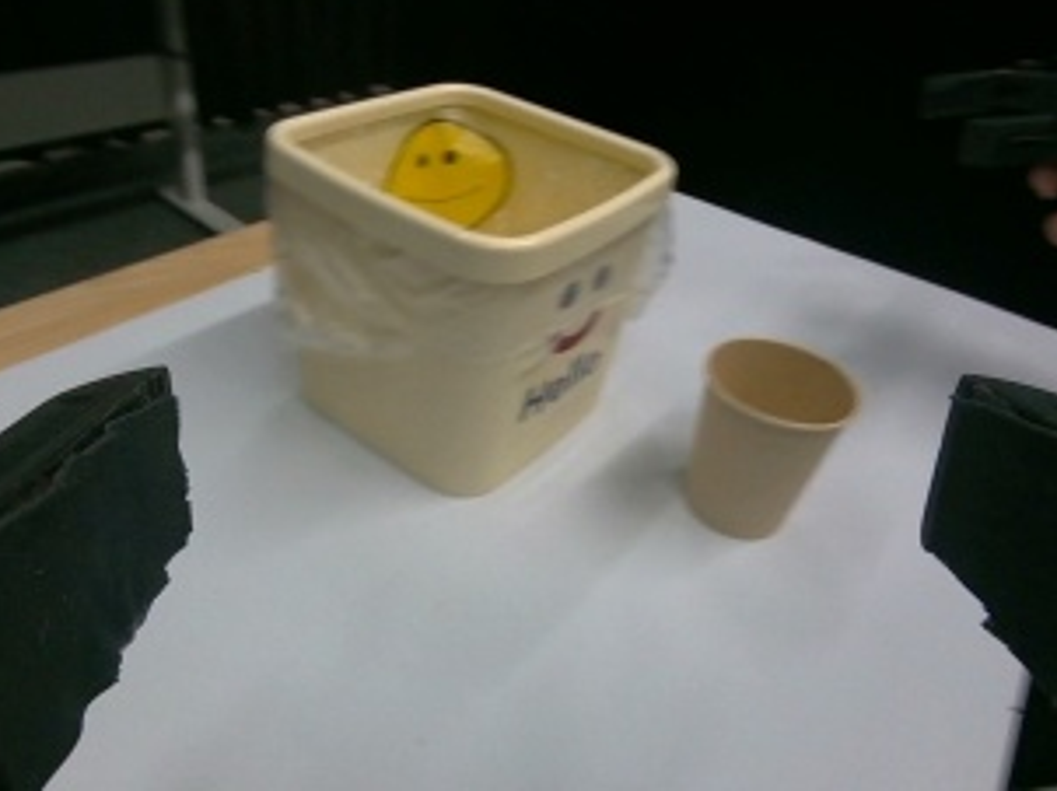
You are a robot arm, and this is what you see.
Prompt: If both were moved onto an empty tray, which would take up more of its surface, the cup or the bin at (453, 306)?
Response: the bin

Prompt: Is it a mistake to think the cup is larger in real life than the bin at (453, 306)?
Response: yes

